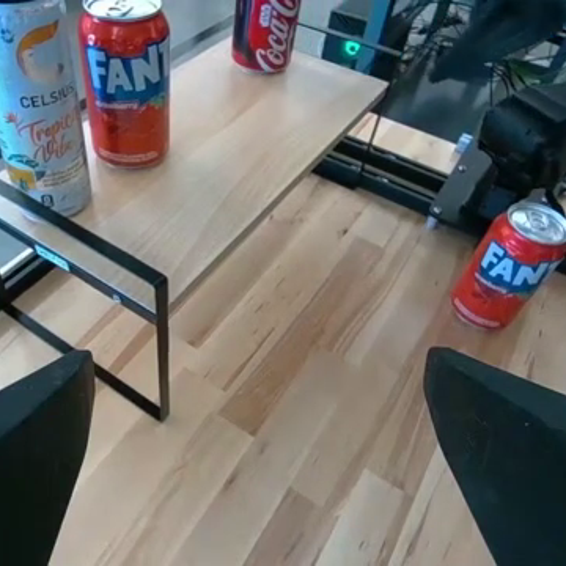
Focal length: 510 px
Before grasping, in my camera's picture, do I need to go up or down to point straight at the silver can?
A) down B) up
B) up
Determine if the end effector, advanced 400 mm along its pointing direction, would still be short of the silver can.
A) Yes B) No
B) No
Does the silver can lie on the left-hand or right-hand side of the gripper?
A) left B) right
A) left
